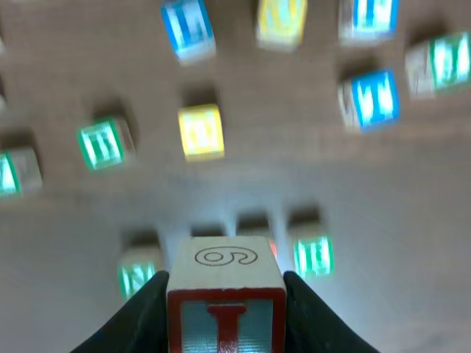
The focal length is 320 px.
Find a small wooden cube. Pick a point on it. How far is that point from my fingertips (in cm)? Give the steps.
Where the fingertips would meet: at (219, 289), depth ≈ 9.5 cm
Small wooden cube: at (225, 284), depth ≈ 7.8 cm
Forward = object depth − fingertip depth = 7.8 − 9.5 = -1.7 cm
Right of the fingertips ≈ 0.2 cm
Down from the fingertips ≈ -0.7 cm
Total distance = √(forward² + right² + down²) = √((-1.7)² + 0.2² + (-0.7)²) = 1.8 cm
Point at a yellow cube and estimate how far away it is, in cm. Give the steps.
Location: (198, 118)
Opposite edges: (182, 135), (221, 130)
Span in the image = √((221 − 182)² + (135 − 130)²) = 39 px
Actual span ≈ 2.8 cm
Depth = focal length × actual span ÷ span in the image = 320 × 2.8 ÷ 39 = 23.0 cm
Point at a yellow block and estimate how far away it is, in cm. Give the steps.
Location: (282, 20)
Opposite edges: (258, 22), (304, 22)
Span in the image = 304 − 258 = 46 px
Actual span ≈ 3.2 cm
Depth = focal length × actual span ÷ span in the image = 320 × 3.2 ÷ 46 = 22.3 cm
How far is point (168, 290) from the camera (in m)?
0.078
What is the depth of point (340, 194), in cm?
27.1
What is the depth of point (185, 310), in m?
0.077
